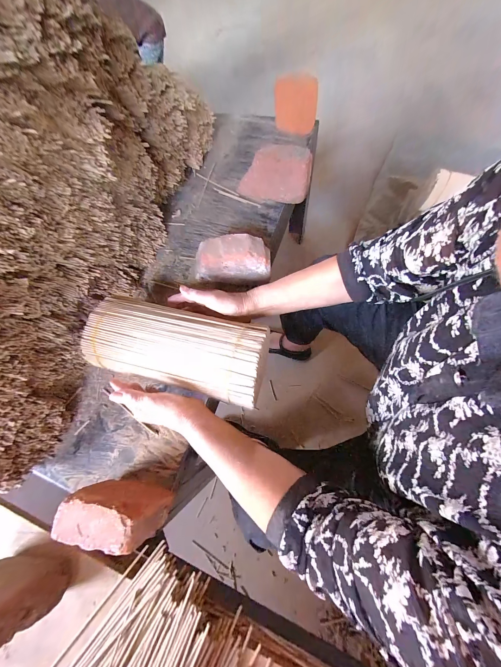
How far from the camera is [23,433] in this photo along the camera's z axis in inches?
15.66

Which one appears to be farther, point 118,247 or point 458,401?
point 118,247

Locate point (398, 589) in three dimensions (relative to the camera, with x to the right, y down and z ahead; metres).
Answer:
(0.109, 0.190, 0.174)

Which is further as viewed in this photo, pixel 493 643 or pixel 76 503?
pixel 76 503

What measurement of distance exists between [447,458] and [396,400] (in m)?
0.140

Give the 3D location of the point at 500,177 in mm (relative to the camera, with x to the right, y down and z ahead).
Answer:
(215, -134, 201)

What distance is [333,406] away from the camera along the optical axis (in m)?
0.849

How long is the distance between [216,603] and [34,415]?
1.379ft

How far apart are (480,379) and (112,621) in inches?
21.75

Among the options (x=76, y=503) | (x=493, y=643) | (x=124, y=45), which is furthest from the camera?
(x=124, y=45)

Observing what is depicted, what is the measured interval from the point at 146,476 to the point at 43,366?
0.277 m

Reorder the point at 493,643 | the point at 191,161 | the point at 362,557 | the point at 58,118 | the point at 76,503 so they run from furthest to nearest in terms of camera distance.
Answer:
the point at 191,161
the point at 58,118
the point at 76,503
the point at 362,557
the point at 493,643

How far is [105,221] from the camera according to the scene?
46.6cm

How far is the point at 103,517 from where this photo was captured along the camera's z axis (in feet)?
1.011

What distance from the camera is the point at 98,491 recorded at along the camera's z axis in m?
0.348

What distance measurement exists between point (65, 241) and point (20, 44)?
23.3 centimetres

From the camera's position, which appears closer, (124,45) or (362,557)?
(362,557)

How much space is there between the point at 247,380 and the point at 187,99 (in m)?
0.689

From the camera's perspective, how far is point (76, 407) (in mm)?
482

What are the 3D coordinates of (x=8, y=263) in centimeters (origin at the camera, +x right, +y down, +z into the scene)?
(-36.0, -10.4, 34.8)

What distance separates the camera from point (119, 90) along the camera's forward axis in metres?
0.434

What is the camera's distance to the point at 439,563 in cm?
16.2

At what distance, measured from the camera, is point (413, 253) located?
29.3 centimetres
